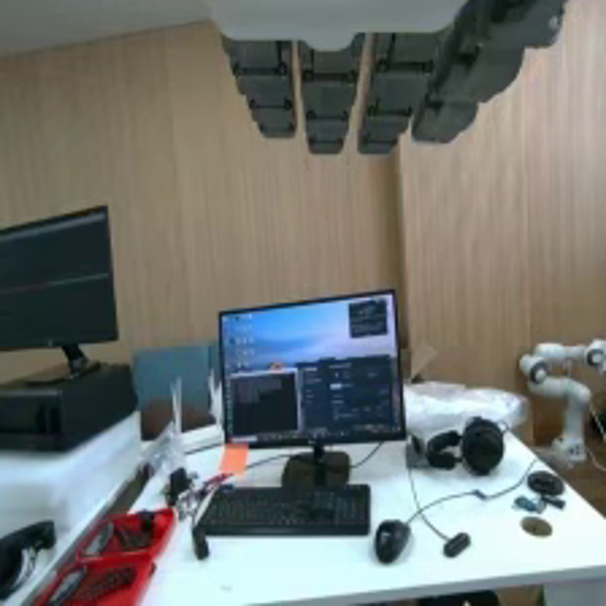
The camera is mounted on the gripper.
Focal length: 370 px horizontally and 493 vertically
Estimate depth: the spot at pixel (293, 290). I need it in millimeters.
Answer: 2831
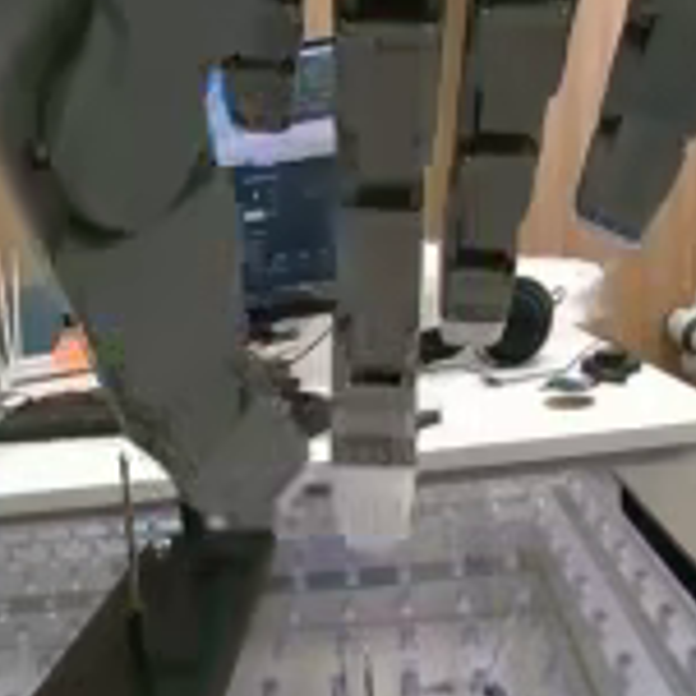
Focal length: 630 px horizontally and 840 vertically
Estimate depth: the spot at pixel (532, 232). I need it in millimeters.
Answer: 2457
